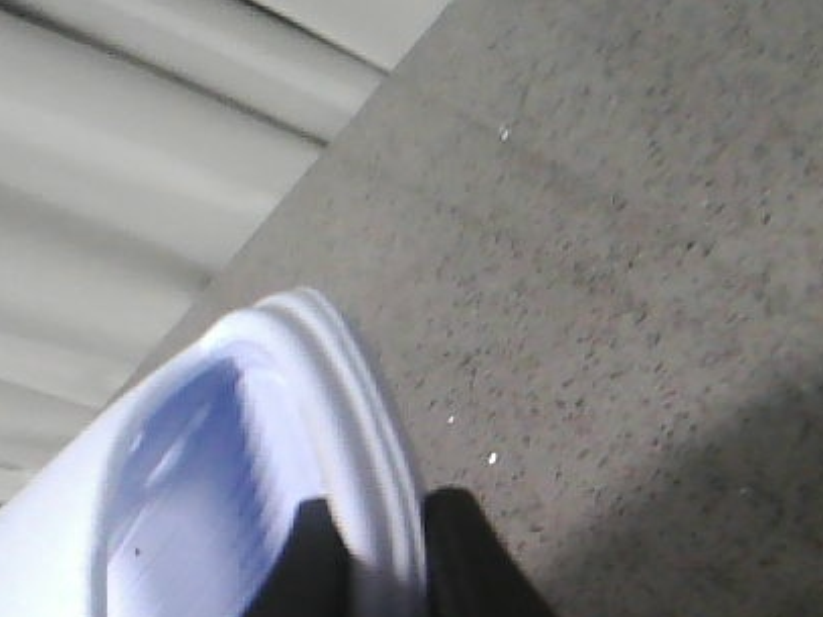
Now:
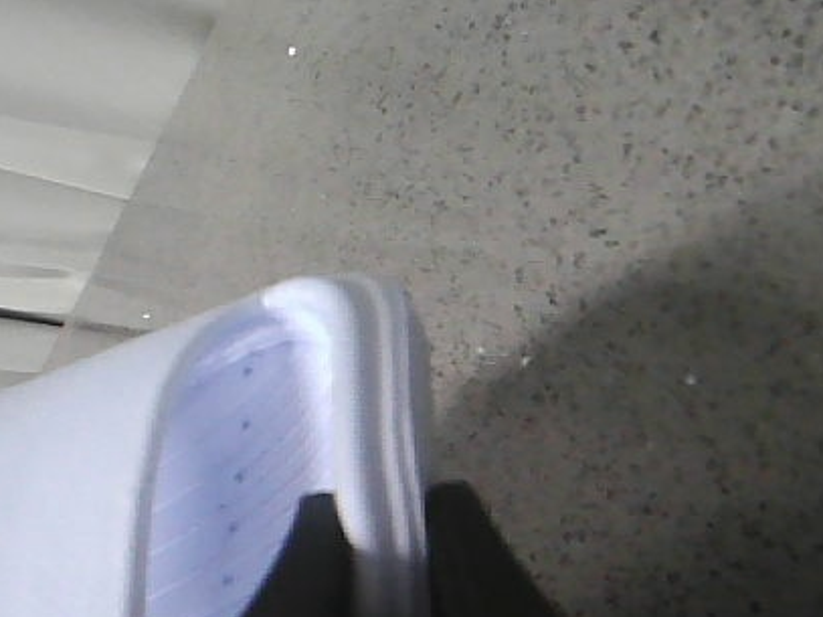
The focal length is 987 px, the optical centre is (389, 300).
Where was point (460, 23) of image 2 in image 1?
[434, 351]
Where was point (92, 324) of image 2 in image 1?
hidden
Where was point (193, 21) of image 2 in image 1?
[188, 276]
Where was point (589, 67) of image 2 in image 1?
[531, 413]
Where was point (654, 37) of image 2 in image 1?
[576, 405]
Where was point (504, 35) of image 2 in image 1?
[469, 371]
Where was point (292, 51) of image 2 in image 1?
hidden
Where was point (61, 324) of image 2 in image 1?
hidden
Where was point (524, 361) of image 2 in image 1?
out of view
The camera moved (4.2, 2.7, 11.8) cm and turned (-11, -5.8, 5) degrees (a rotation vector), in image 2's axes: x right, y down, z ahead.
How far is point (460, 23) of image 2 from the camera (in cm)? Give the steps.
Same point in image 1: (434, 351)
Lens distortion: small
Without the rotation = (434, 351) rotated by (11, 5.8, -5) degrees = (532, 152)
Disparity in y = 152 − 23 = 129 px
Pixels from centre = 152 − 300 = -148 px
Depth = (focal length × move down − pixels from centre × move ahead) ÷ disparity = (987 × 2.7 − (-148) × 11.8) ÷ 129 = (2664.9 − (-1746.4)) ÷ 129 = 4411.3 ÷ 129 = 34.2 cm
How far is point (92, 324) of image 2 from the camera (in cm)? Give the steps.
Same point in image 1: hidden, so can't triangulate
Depth by eye ≈ 85.0 cm
